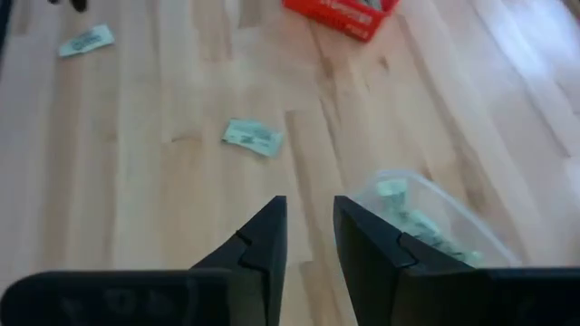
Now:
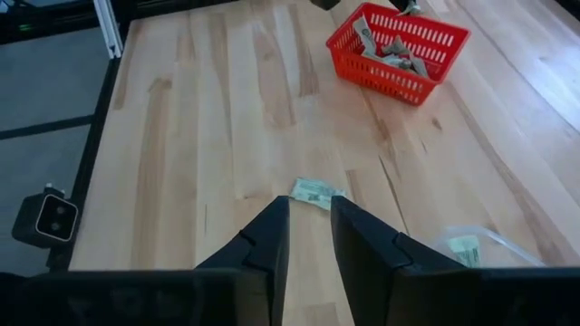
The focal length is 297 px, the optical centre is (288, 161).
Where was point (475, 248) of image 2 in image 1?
[403, 192]
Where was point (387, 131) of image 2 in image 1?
[331, 70]
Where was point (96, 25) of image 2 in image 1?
out of view
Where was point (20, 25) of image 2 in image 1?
out of view
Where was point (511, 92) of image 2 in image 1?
[464, 31]
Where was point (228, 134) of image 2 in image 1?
[156, 69]
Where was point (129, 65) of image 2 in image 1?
out of view
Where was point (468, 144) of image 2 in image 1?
[414, 86]
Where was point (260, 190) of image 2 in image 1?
[190, 133]
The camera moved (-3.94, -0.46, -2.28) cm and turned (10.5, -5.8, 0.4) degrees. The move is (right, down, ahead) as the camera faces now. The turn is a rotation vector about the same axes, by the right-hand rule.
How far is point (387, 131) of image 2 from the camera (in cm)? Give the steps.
In image 1: (331, 70)
Lens distortion: small
Without the rotation = (331, 70) rotated by (-10.5, 5.8, -0.4) degrees = (360, 125)
Disparity in x = 360 - 387 = -27 px
Pixels from centre = 360 - 288 = 72 px
Depth = (focal length * move right - pixels from centre * move ahead) / disparity = (297 * (-3.94) - 72 * (-2.28)) / (-27) = (-1170.18 - (-164.16)) / (-27) = -1006.02 / (-27) = 37.3 cm
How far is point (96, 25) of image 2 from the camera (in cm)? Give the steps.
In image 1: out of view, so can't triangulate
Estimated depth ~ 58.0 cm
